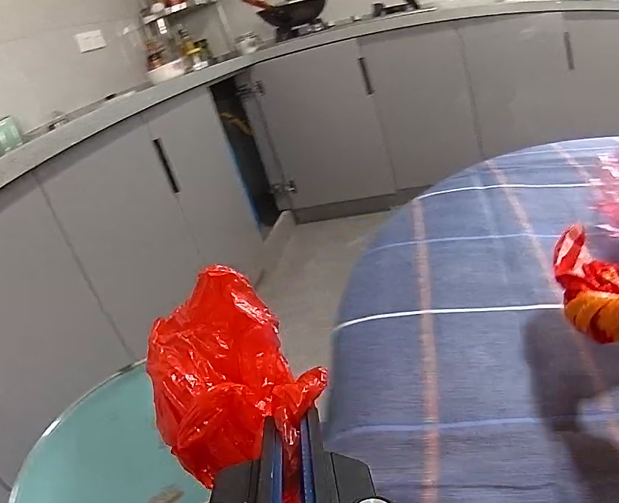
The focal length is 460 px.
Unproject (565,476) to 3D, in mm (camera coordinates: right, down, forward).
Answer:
(108, 88, 151)

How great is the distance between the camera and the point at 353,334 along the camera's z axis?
28.2 centimetres

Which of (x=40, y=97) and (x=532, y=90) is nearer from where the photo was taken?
(x=40, y=97)

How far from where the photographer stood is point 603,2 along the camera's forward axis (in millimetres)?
1311

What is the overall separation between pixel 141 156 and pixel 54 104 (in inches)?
29.85

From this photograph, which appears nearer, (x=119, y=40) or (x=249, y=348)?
(x=249, y=348)

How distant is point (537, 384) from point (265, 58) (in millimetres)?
1771

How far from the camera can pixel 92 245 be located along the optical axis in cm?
83.2

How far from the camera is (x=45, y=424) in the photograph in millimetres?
640

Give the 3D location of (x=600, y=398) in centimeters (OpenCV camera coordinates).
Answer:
(14.5, 6.7, 18.4)

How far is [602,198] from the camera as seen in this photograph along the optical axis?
11.60 inches

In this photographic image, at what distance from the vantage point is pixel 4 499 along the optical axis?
51.5cm

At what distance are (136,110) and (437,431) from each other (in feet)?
3.327

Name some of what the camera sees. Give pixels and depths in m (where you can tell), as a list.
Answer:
- round glass side table [82,492]
- crumpled red plastic bag [215,374]: 0.139 m

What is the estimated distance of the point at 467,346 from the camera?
243 millimetres

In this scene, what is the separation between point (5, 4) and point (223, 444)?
1794 millimetres

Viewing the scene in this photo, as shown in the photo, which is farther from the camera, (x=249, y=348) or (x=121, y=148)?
(x=121, y=148)

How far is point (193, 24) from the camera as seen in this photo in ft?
7.277
